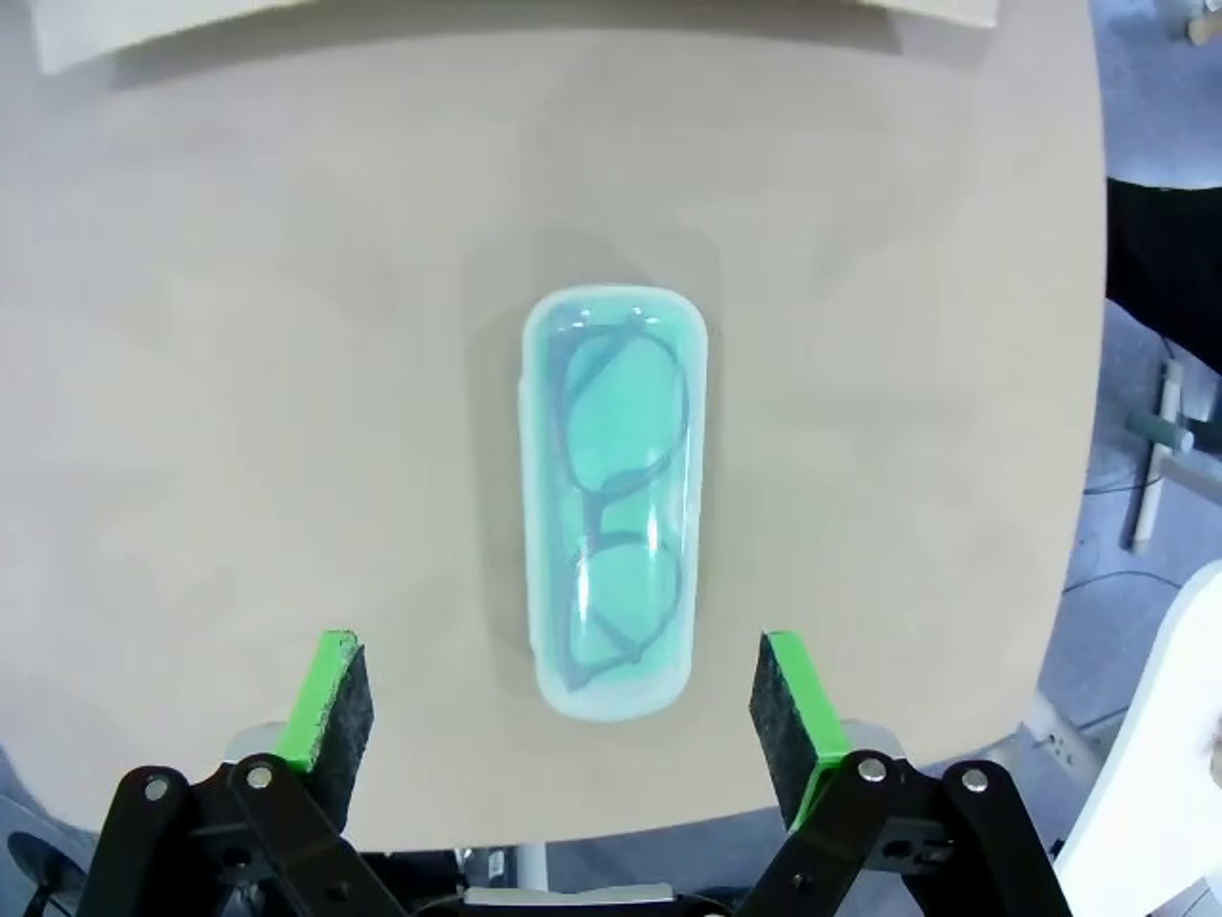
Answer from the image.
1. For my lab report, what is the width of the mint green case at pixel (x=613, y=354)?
I'd put it at 6.2 cm.
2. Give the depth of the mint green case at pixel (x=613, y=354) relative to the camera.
Roughly 21.9 cm.
